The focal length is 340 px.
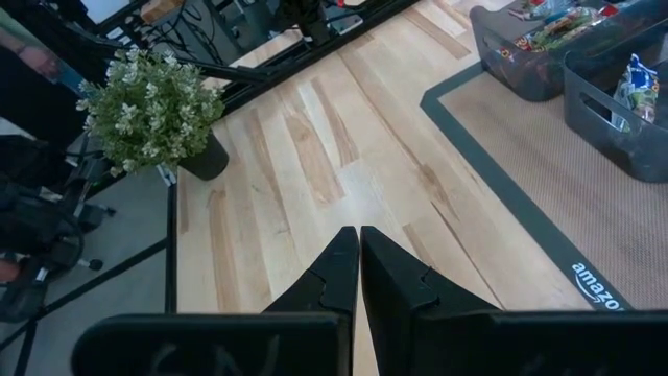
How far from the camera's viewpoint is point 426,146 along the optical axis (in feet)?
1.46

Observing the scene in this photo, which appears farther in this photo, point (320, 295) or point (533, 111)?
point (533, 111)

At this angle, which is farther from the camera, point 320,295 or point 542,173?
point 542,173

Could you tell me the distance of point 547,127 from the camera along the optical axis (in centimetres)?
39.0

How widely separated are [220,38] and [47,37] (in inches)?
88.36

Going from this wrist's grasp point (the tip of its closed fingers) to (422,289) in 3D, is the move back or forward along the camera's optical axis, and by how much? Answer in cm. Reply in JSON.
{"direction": "back", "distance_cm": 4.3}

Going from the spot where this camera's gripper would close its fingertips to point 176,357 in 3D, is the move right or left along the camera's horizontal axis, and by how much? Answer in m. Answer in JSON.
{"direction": "left", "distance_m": 0.026}

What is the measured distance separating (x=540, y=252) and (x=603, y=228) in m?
0.06

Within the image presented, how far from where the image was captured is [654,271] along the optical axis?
27.9cm

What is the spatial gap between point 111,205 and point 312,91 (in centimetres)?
222.8

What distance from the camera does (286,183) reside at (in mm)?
509

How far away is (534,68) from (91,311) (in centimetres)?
219.7

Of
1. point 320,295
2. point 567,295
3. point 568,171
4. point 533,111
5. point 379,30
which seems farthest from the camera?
point 379,30

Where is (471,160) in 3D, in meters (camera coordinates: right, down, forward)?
(0.167, -0.030, 0.406)

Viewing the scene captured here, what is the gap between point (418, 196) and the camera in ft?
1.34

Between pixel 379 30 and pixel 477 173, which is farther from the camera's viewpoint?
pixel 379 30

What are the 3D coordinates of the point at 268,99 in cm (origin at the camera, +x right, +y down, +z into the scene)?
(-12.2, -16.5, 65.6)

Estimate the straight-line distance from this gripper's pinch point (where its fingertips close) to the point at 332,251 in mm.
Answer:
26

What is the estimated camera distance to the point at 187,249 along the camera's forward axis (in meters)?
0.52

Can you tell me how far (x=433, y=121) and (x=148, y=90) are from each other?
0.38 m

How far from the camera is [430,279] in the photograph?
0.07m

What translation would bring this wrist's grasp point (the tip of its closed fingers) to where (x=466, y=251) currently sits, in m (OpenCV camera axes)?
(0.128, 0.049, 0.240)

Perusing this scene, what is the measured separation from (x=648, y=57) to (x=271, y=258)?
49.3cm

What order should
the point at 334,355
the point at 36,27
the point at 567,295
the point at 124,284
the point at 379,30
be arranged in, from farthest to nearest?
the point at 124,284 → the point at 379,30 → the point at 36,27 → the point at 567,295 → the point at 334,355

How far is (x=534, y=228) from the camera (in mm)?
335

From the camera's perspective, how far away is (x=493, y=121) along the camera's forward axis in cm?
42.4

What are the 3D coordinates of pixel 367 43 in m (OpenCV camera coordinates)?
(0.067, -0.263, 0.629)
